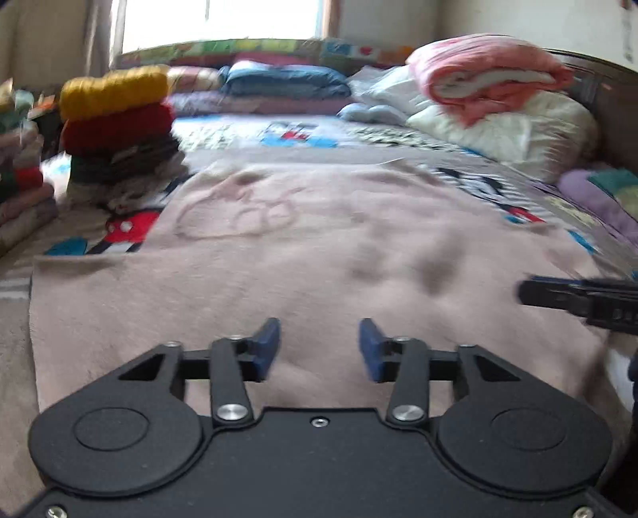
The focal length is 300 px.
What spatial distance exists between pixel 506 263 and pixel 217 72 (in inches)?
53.81

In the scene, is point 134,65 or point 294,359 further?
point 134,65

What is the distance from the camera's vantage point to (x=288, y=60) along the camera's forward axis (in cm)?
138.0

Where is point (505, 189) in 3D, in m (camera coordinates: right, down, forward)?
(0.397, -0.149, 0.536)

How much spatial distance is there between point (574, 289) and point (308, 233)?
0.242 metres

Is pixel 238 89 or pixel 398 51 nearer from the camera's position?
pixel 238 89

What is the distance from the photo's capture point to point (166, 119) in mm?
389

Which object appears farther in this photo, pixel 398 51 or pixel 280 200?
pixel 398 51

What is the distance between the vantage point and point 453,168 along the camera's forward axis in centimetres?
60.1

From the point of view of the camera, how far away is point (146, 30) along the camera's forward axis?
3.594 ft

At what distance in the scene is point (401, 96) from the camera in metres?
1.142

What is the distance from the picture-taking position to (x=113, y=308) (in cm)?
18.2

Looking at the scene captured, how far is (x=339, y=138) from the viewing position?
739 millimetres

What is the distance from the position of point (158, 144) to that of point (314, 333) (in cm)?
39.6

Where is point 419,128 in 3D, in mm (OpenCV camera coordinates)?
(365, -479, 978)

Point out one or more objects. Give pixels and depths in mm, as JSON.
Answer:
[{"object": "beige fleece garment", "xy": [303, 259], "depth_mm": 260}, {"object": "pink blanket", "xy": [491, 76], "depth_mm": 719}]

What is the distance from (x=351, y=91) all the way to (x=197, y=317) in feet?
4.307

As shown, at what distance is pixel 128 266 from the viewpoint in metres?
0.216
